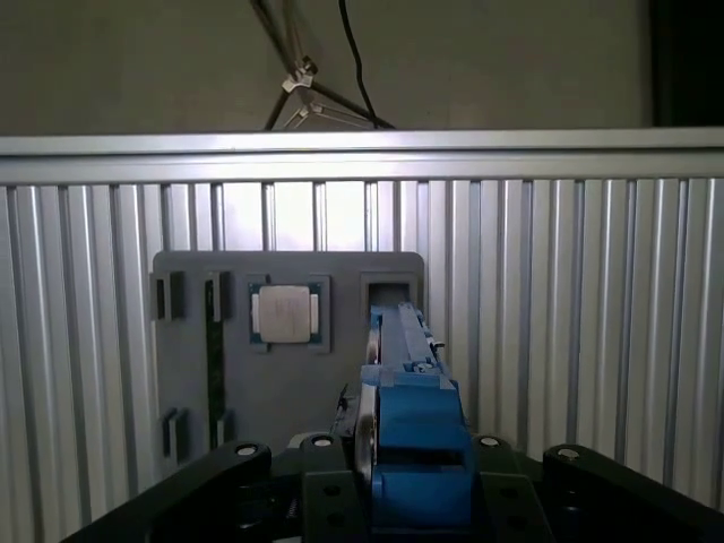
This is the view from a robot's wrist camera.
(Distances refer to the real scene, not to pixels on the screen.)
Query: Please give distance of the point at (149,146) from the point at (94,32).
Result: Roughly 1062 millimeters.
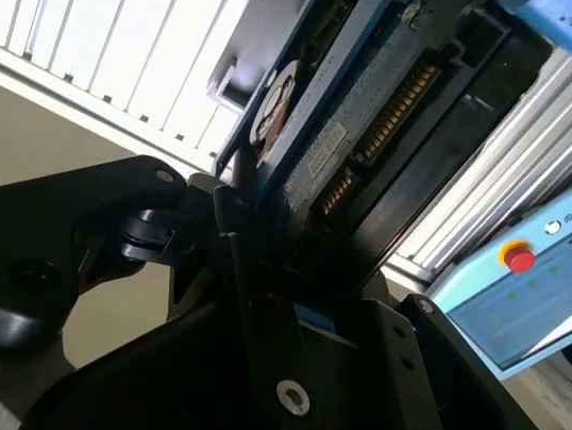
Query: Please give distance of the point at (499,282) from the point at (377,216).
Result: Roughly 480 millimeters.
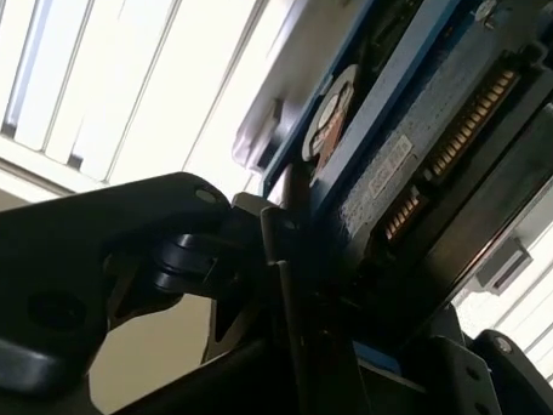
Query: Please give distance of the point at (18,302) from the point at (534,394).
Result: Roughly 102 millimeters.
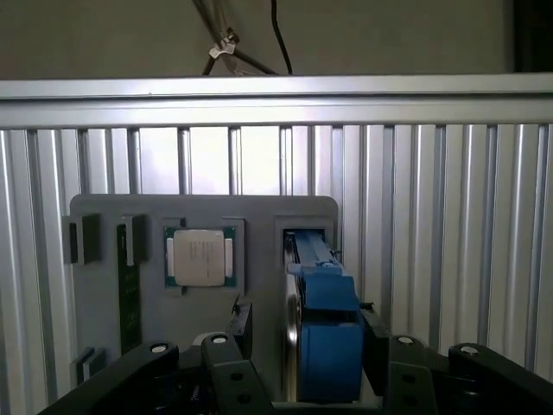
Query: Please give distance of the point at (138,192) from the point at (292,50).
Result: Roughly 901 millimeters.
